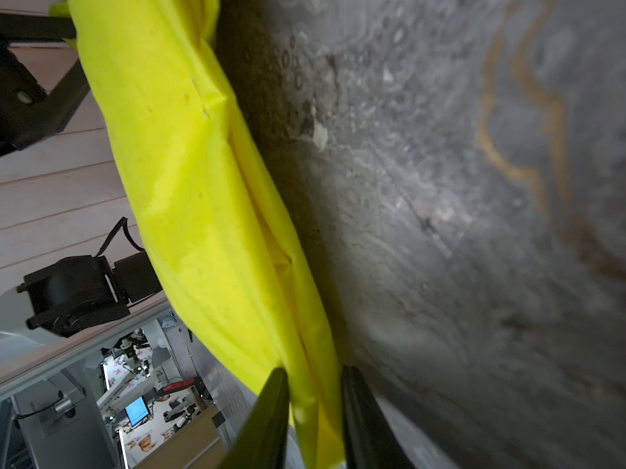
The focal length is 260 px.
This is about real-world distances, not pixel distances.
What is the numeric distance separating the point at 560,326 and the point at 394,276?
3.3cm

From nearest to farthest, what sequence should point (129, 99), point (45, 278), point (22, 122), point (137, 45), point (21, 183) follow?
point (137, 45) < point (129, 99) < point (22, 122) < point (45, 278) < point (21, 183)

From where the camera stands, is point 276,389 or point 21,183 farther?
point 21,183

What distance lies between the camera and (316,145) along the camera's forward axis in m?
0.075

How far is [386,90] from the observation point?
53mm

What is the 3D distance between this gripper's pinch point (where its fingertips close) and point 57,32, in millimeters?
246

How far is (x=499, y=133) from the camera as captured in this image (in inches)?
1.62

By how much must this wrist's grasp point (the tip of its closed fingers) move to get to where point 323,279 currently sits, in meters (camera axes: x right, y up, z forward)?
(0.000, 0.035, 0.002)

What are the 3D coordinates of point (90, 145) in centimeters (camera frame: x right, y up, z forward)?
(-46.9, 17.5, 57.0)

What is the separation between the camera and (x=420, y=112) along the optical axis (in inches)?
1.95

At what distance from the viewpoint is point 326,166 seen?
75 mm

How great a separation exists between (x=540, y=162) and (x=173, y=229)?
0.133 meters

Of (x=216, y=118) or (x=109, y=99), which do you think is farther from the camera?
(x=109, y=99)

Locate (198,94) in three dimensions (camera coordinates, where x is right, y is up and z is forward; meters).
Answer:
(-0.033, 0.038, 0.078)

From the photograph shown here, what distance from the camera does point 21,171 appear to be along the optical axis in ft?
1.713

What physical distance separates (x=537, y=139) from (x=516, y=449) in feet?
0.212

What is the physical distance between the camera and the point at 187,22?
7.2 centimetres

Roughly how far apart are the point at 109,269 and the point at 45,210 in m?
0.350

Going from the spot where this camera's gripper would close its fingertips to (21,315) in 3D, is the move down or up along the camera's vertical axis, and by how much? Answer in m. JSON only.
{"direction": "down", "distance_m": 0.031}

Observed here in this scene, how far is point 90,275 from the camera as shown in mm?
342

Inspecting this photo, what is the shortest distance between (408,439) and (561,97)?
10.2 centimetres

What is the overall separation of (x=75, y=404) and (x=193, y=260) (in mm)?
949

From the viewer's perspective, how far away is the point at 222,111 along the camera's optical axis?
75mm

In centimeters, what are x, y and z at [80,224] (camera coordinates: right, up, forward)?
(-51.5, 2.0, 60.3)

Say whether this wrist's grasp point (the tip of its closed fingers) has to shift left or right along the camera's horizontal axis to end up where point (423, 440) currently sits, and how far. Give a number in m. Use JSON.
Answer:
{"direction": "right", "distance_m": 0.032}

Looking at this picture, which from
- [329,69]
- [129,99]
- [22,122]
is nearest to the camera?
[329,69]
